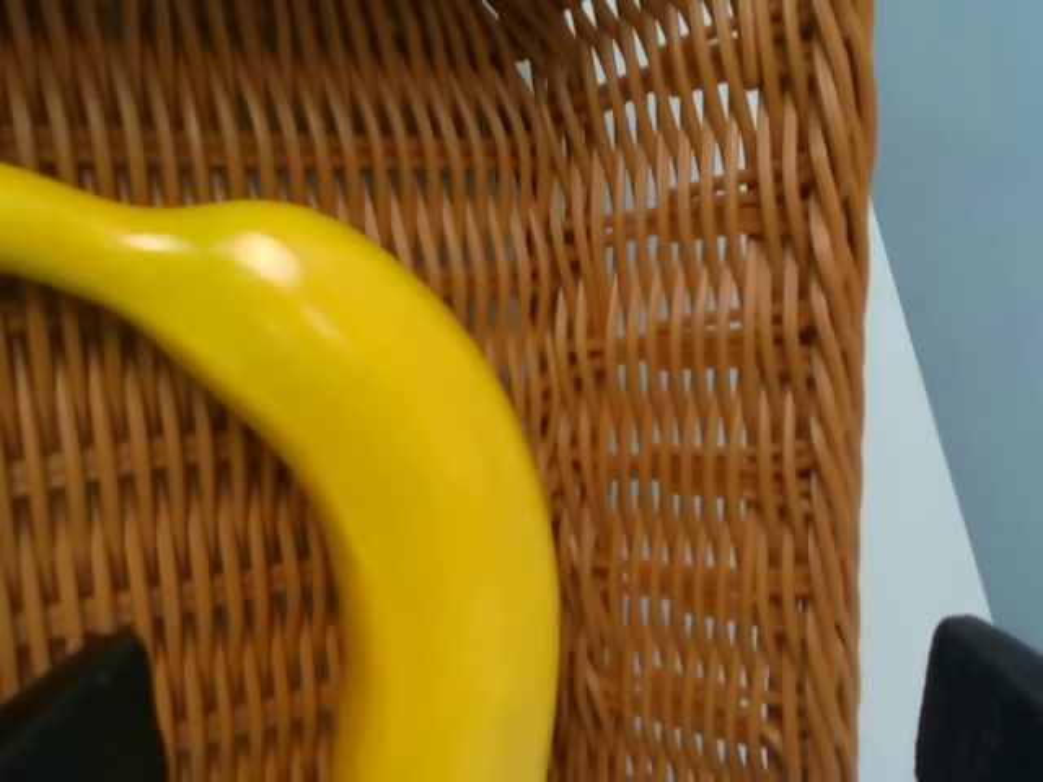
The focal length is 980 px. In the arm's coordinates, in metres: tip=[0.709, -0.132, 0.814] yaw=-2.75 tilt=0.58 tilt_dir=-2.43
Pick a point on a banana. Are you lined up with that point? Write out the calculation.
Banana: at (408, 491)
Spot straight below the gripper: (430, 560)
Offset right in the picture ≈ -0.002 m
Offset up in the picture ≈ 0.011 m
Picture right, in the arm's axes = (cos(yaw), sin(yaw)) = (cos(-2.75), sin(-2.75)) = (-0.924, -0.382)
Picture up, in the arm's axes = (-sin(yaw), cos(yaw)) = (0.382, -0.924)
Move = offset right · picture right + offset up · picture up = -0.002 · (-0.924, -0.382) + 0.011 · (0.382, -0.924) = (0.006, -0.009) m
Goal = tip + move = (0.709, -0.132) + (0.006, -0.009) = (0.715, -0.141) m
Distance to move = √(0.006² + (-0.009)²) = 0.011 m
Lined up (within 0.02 m)? 0.011 < 0.02, so yes
